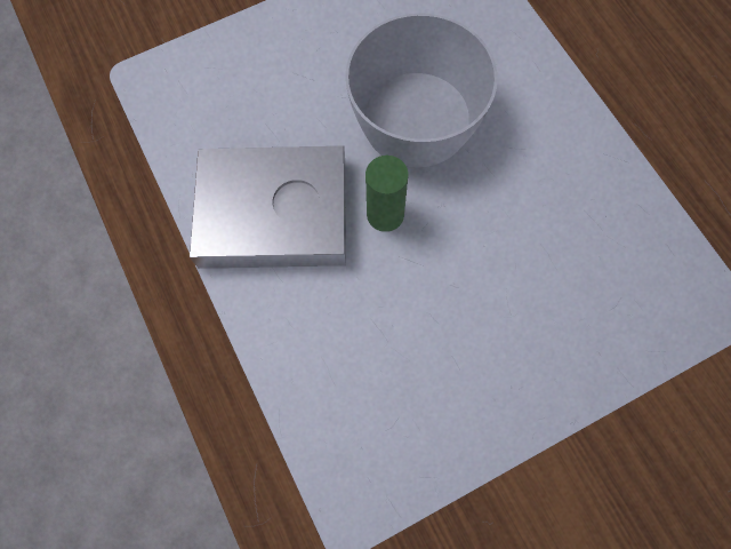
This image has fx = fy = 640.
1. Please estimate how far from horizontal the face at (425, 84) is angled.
0 deg
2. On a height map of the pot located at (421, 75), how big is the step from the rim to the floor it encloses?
5.5 cm
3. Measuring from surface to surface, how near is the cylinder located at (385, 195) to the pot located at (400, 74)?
1.8 cm
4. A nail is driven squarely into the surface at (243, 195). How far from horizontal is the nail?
90 deg
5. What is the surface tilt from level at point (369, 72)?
77 deg
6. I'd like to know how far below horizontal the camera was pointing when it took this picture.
71 deg
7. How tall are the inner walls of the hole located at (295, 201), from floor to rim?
0.4 cm
